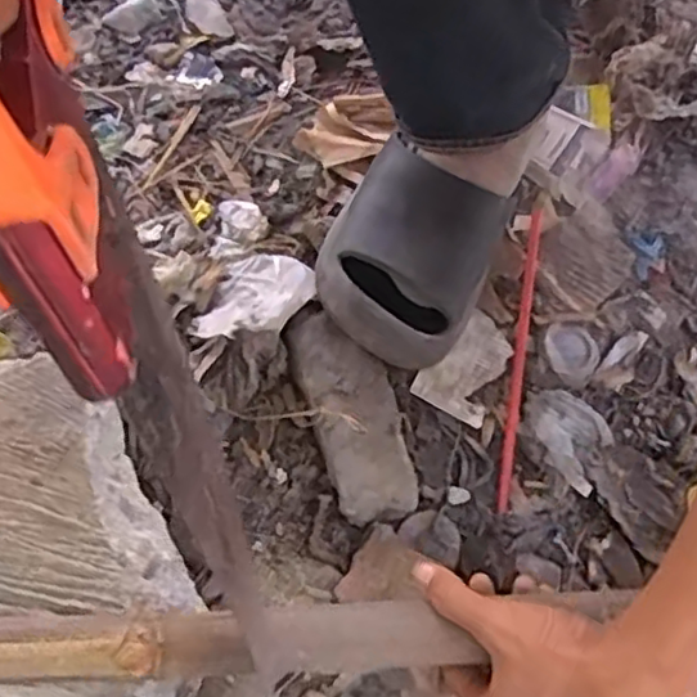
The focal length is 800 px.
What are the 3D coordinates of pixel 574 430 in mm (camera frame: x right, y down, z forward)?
(164, 59, 585)

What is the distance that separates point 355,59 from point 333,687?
502 mm

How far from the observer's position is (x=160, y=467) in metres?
0.593

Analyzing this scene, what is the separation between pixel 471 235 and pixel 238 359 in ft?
0.633

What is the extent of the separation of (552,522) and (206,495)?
24.7 centimetres

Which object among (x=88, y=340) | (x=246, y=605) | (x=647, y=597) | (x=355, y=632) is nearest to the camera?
(x=88, y=340)

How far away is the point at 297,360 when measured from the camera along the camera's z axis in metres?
0.575

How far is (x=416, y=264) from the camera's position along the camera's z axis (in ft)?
1.866

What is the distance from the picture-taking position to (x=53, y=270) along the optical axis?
0.216 meters

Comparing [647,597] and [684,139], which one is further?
[684,139]

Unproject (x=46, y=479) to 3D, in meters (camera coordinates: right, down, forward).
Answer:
(-0.191, 0.082, 0.521)

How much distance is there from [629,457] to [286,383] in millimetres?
253

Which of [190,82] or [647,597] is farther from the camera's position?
[190,82]

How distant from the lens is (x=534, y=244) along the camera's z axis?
60.5 cm

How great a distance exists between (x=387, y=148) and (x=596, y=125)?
0.183 metres

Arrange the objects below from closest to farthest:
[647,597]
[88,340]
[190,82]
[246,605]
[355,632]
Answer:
[88,340], [647,597], [355,632], [246,605], [190,82]

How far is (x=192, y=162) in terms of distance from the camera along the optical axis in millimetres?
681

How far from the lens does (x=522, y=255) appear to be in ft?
2.012

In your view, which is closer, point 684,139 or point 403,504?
point 403,504

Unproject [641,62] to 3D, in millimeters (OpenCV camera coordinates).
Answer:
(241, -235, 636)

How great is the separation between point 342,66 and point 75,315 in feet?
1.749

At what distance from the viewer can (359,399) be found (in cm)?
56.7

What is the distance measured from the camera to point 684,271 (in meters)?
0.599
